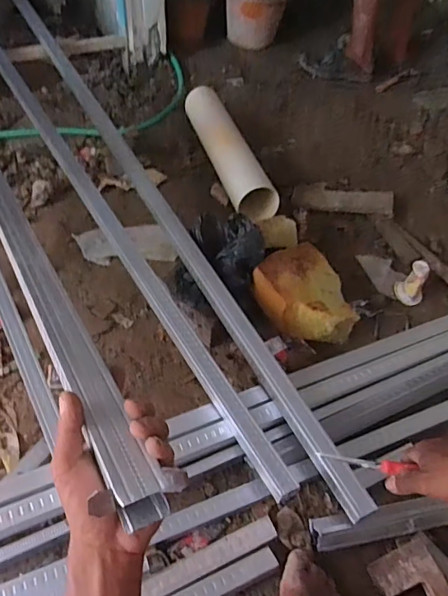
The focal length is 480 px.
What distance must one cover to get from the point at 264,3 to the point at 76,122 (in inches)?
33.49

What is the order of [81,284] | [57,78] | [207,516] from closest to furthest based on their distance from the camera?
1. [207,516]
2. [81,284]
3. [57,78]

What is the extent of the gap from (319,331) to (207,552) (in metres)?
0.517

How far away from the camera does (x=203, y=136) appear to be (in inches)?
61.25

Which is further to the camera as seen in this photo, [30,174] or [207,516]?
[30,174]

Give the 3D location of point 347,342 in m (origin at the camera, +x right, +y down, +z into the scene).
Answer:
(0.273, 0.106, 1.077)

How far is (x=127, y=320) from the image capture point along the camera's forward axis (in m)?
1.112

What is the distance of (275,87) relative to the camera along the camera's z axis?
1.922 metres

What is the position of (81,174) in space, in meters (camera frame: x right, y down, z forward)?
(-0.343, -0.286, 1.189)

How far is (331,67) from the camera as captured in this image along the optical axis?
196.3 centimetres

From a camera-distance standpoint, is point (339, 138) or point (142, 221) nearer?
point (142, 221)

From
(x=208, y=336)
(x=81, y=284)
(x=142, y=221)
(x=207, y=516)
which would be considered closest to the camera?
(x=207, y=516)

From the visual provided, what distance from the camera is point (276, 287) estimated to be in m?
1.027

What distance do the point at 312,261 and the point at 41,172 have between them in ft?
2.956

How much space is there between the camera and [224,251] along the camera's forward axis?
1053mm

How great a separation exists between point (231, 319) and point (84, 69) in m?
1.663

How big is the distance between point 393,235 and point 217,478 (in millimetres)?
841

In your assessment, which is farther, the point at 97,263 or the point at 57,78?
the point at 57,78

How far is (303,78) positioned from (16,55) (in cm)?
104.4

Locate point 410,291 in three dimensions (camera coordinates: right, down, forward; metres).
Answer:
(0.429, -0.006, 1.149)

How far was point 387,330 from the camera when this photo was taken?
1.105m

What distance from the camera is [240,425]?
781 millimetres

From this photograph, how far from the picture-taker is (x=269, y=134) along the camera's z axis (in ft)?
5.597
